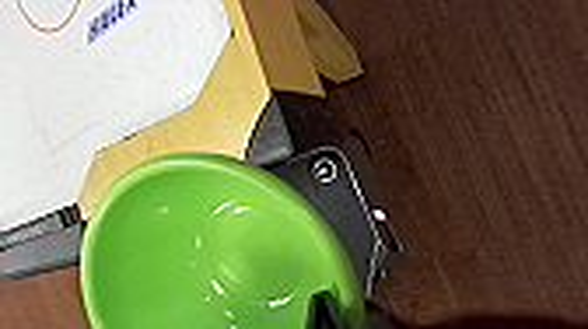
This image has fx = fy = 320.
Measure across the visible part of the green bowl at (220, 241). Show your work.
Real span ≈ 11.4 cm
Endpoints: (85, 241), (337, 241)
Span in the image = 337 - 85 = 252 px
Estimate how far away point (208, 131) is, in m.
0.27
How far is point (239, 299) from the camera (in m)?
0.17
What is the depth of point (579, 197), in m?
0.80
